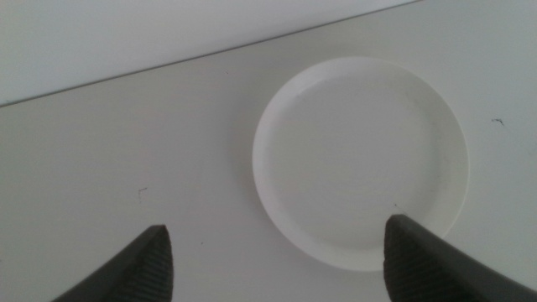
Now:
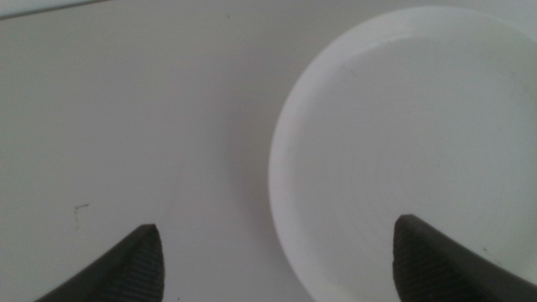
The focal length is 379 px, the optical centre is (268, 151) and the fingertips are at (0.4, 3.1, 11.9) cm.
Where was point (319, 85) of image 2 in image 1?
[283, 108]
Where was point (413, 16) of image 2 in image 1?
[338, 63]
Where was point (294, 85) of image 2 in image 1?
[266, 109]
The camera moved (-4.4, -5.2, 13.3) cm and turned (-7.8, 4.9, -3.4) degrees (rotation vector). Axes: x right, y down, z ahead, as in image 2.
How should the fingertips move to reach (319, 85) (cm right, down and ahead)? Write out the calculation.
In image 1: (283, 108)
Lens distortion: small
With the camera's turn undone = (283, 108) rotated by (7.8, -4.9, 3.4) degrees = (255, 55)
Parallax in x = 255 - 319 = -64 px
Pixels from centre = 255 - 268 = -13 px
Depth = (focal length * move right - pixels from centre * move ahead) / parallax = (379 * (-4.4) - (-13) * 13.3) / (-64) = (-1667.6 - (-172.9)) / (-64) = -1494.7 / (-64) = 23.4 cm
Right of the camera = (x - centre x) * depth / focal length = (319 - 268) * 23.4 / 379 = 3.1 cm
Down from the camera = (y - centre y) * depth / focal length = (85 - 151) * 23.4 / 379 = -4.1 cm
From the fingertips = (right, down, depth) - fingertips = (3.1, -4.1, 23.4) - (0.4, 3.1, 11.9) = (2.7, -7.2, 11.5) cm
Would closing now pinch that exact spot? no
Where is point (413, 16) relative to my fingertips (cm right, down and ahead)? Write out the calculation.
In image 1: (338, 63)
Lens distortion: small
With the camera's turn undone = (338, 63) rotated by (7.8, -4.9, 3.4) degrees = (314, 12)
Parallax in x = 314 - 413 = -99 px
Pixels from centre = 314 - 268 = 46 px
Depth = (focal length * move right - pixels from centre * move ahead) / parallax = (379 * (-4.4) - 46 * 13.3) / (-99) = (-1667.6 - 611.8) / (-99) = -2279.4 / (-99) = 23.0 cm
Right of the camera = (x - centre x) * depth / focal length = (413 - 268) * 23.0 / 379 = 8.8 cm
Down from the camera = (y - centre y) * depth / focal length = (16 - 151) * 23.0 / 379 = -8.2 cm
From the fingertips = (right, down, depth) - fingertips = (8.8, -8.2, 23.0) - (0.4, 3.1, 11.9) = (8.4, -11.3, 11.1) cm
Would closing now pinch that exact spot? no
